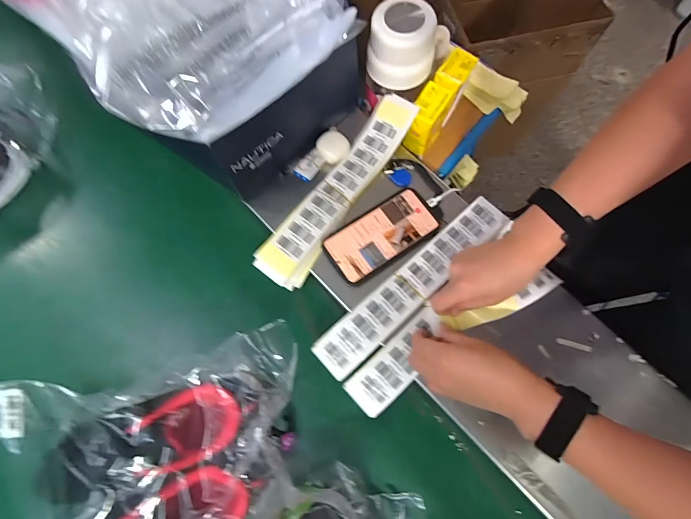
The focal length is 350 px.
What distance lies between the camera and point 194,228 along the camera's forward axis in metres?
0.534

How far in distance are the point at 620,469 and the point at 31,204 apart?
0.786 meters

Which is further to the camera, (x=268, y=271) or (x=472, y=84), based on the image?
(x=472, y=84)

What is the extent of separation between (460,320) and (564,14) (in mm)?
1092

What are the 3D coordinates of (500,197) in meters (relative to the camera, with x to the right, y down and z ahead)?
(0.574, -0.230, 1.280)

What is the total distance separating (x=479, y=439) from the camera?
42.1cm

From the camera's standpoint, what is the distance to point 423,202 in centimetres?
50.9

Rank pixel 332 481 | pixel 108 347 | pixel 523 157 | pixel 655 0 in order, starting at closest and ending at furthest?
pixel 332 481 → pixel 108 347 → pixel 523 157 → pixel 655 0

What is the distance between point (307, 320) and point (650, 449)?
37.4cm

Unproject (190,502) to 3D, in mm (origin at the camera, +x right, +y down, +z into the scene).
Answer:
(-161, 253, 361)

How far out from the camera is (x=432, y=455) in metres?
0.452

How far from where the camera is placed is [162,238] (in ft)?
1.746

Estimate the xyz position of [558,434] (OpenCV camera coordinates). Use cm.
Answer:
(19.5, 16.1, 31.6)

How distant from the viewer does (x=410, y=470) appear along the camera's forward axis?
1.445 feet

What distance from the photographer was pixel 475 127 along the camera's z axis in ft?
2.058

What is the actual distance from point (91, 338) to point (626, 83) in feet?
6.286

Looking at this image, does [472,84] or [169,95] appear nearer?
[169,95]

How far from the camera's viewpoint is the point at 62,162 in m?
0.545

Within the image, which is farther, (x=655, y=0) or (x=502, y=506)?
(x=655, y=0)

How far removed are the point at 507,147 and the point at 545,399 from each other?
1238mm

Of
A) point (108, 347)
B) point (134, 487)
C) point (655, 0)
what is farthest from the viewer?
point (655, 0)

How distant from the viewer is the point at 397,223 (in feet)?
1.632

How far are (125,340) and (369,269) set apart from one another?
359 millimetres
